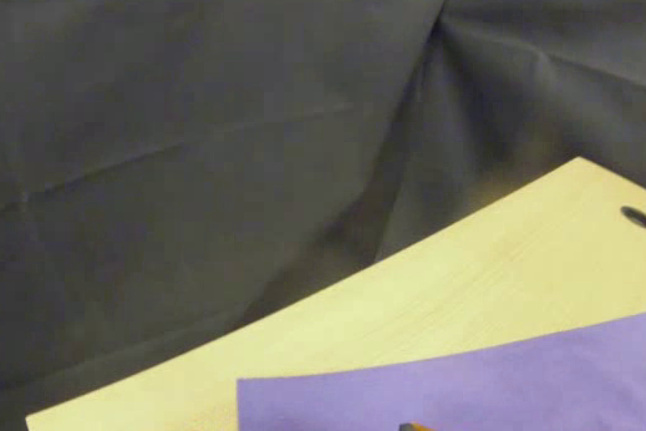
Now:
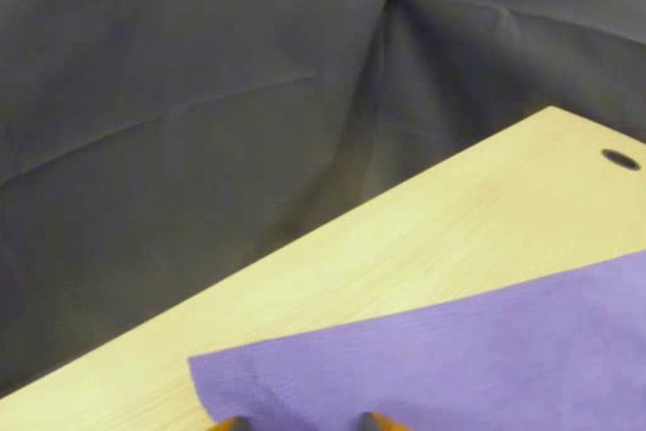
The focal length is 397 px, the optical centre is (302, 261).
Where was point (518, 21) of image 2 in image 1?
[554, 68]
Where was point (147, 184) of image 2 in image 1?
[185, 203]
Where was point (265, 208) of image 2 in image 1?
[295, 233]
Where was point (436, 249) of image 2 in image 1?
[454, 302]
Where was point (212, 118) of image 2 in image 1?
[253, 145]
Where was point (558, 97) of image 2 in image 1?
[585, 147]
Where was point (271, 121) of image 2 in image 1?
[309, 150]
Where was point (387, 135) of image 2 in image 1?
[418, 169]
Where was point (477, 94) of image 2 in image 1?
[506, 134]
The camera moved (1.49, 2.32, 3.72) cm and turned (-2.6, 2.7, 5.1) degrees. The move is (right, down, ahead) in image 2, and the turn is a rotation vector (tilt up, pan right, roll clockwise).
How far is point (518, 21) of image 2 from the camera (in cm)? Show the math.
Match in image 1: (554, 68)
Lens distortion: too large to triangulate
Depth ≈ 56.0 cm
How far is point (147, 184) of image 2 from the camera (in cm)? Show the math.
Match in image 1: (185, 203)
Lens distortion: too large to triangulate
Depth ≈ 69.2 cm
